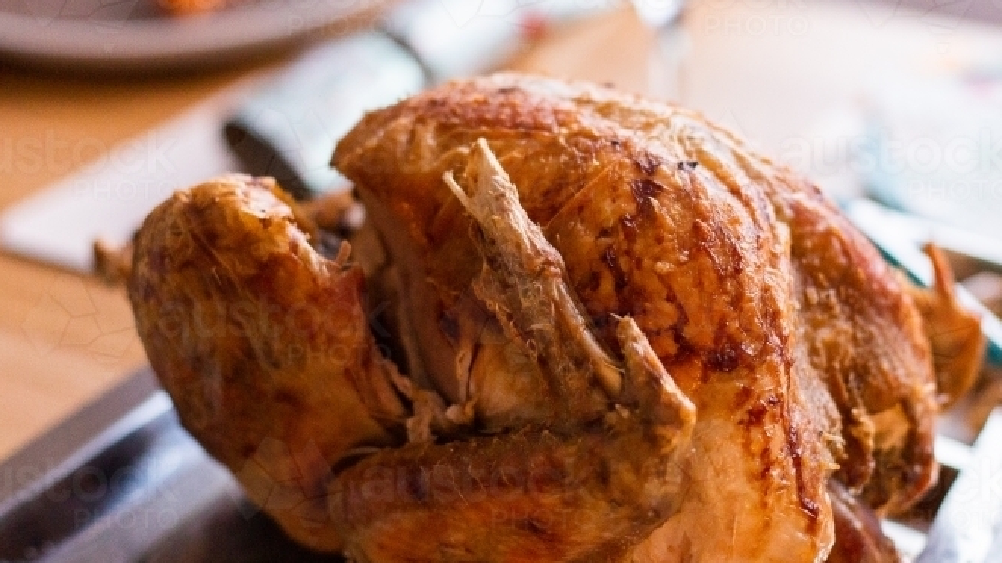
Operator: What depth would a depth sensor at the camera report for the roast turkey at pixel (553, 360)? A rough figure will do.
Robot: 82 centimeters
